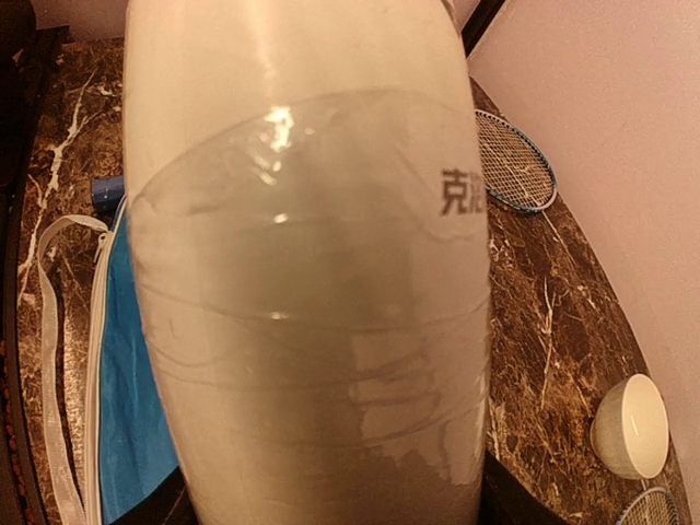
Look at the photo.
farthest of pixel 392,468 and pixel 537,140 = pixel 537,140
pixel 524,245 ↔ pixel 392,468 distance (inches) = 17
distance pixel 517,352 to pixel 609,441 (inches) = 6
